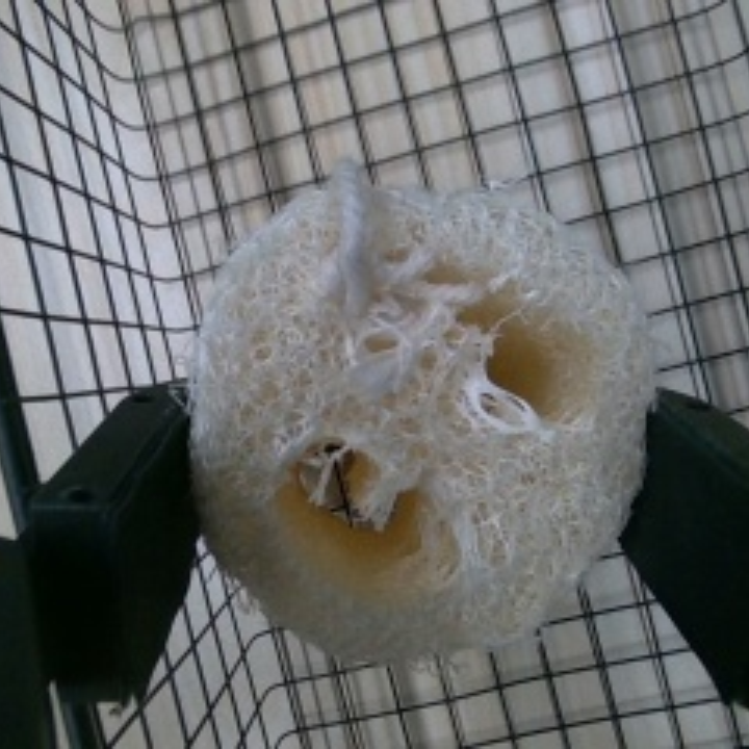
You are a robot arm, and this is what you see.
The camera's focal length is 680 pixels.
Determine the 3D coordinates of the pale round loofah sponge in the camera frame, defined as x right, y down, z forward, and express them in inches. (0.3, 0.1, 2.8)
